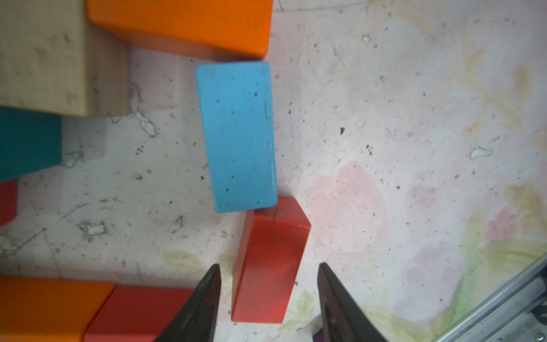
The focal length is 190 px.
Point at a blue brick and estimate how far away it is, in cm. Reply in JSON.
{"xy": [234, 86], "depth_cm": 7.4}
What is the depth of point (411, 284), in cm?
15.7
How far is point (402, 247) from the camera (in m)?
0.146
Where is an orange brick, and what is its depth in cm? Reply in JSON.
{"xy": [217, 30], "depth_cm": 6.8}
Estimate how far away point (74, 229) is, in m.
0.106
